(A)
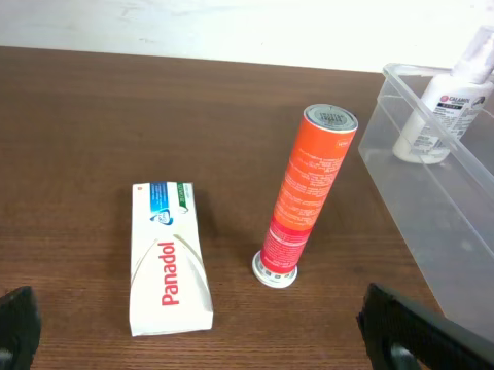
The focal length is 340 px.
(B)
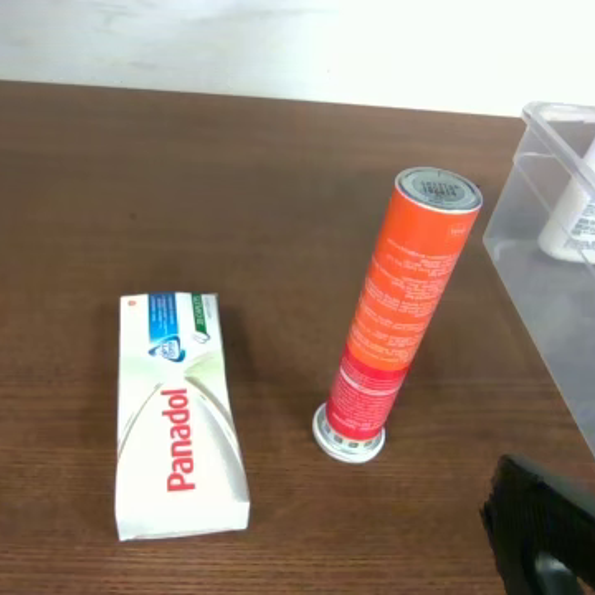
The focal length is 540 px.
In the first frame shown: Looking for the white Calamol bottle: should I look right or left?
right

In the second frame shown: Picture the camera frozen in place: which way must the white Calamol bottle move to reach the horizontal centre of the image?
left

